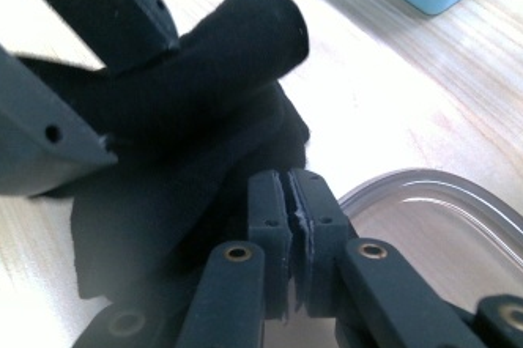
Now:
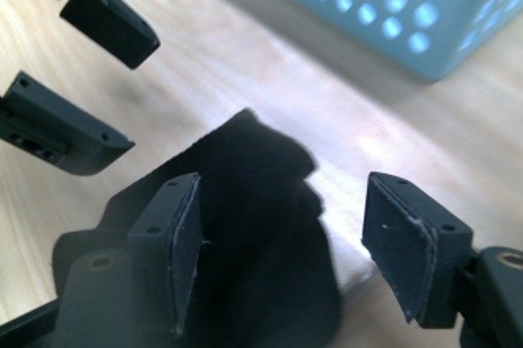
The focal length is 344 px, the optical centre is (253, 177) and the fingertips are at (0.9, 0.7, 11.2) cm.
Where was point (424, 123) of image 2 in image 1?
[418, 57]
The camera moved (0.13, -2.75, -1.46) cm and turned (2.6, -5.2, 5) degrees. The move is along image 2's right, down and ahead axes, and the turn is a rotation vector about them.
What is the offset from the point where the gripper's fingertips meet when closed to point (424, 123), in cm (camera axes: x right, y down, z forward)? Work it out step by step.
Same point in image 1: (418, 57)
Lens distortion: small
Without the rotation = (418, 57) rotated by (-2.6, 5.2, -5) degrees = (444, 53)
Shift in y = 53 - 123 = -70 px
Pixels from centre = 53 - 177 = -124 px
Depth = (focal length * move down - pixels from centre * move ahead) / shift = (344 * (-2.75) - (-124) * (-1.46)) / (-70) = (-946 - 181.04) / (-70) = -1127.04 / (-70) = 16.1 cm
Right of the camera = (x - centre x) * depth / focal length = (424 - 253) * 16.1 / 344 = 8.0 cm
Down from the camera = (y - centre y) * depth / focal length = (123 - 177) * 16.1 / 344 = -2.5 cm
Offset = (right, down, depth) - fingertips = (8.0, -2.5, 16.1) - (0.9, 0.7, 11.2) = (7.1, -3.2, 4.9) cm
Between the fingers? no
